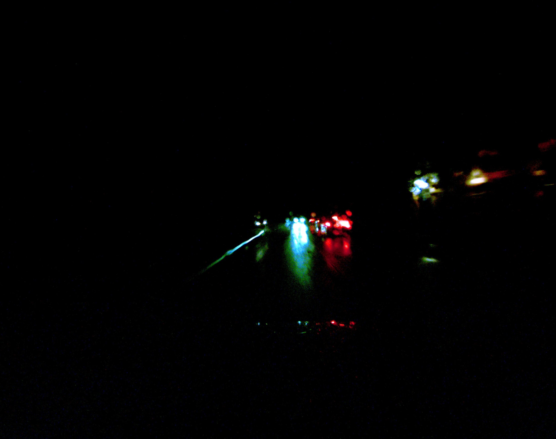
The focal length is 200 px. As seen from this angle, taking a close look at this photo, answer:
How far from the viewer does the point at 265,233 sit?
22.5 m

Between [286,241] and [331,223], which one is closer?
[286,241]

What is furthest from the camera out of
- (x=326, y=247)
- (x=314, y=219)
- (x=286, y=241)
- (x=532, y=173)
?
(x=314, y=219)

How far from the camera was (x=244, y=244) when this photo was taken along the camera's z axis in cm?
1304

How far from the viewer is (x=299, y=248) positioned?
10.5 meters

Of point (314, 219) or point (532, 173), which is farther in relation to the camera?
point (314, 219)

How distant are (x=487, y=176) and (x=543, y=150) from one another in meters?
3.57

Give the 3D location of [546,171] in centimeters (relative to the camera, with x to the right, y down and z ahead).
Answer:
(2016, -378, 1475)

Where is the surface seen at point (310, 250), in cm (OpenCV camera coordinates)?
(155, 143, 969)

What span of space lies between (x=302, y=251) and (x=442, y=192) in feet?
53.0

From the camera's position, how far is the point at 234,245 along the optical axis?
1191 centimetres

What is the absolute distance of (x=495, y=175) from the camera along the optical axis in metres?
15.9

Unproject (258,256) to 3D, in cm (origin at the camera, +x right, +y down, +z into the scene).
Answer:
(-96, 159, 902)

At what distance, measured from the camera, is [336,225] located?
15.7 meters

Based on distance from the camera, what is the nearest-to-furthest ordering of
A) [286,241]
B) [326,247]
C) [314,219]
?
[326,247]
[286,241]
[314,219]

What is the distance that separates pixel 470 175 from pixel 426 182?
508 centimetres

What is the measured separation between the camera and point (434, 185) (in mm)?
18905

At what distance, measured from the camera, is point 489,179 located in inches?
633

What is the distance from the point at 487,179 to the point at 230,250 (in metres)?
21.1

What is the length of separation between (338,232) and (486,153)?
550 inches

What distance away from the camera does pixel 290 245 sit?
1168 centimetres

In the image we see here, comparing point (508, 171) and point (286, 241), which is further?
point (508, 171)

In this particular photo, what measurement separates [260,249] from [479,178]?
1932cm
